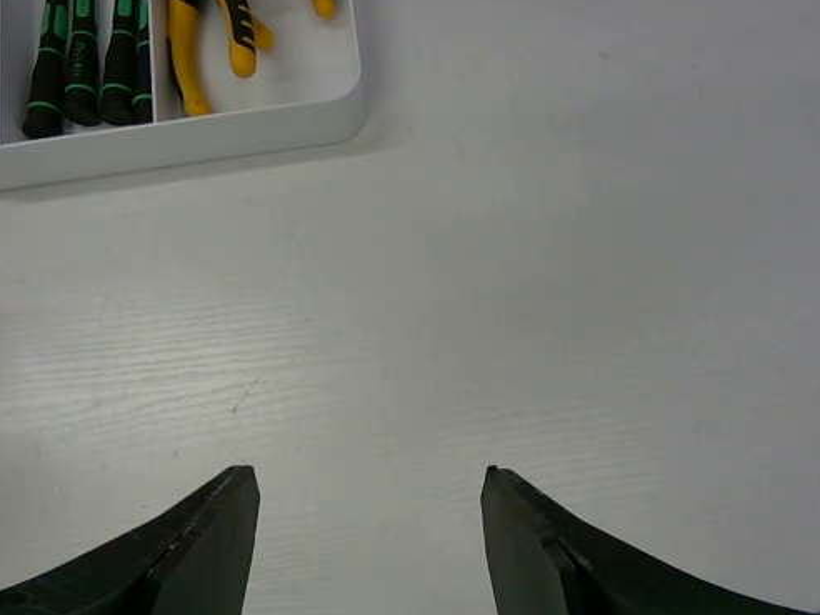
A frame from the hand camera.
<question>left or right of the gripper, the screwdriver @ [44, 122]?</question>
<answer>Left</answer>
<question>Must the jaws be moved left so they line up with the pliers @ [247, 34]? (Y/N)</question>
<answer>Y</answer>
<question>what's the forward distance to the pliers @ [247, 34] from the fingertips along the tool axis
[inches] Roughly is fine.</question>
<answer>10 in</answer>
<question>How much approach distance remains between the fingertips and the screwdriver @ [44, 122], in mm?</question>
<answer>244 mm</answer>
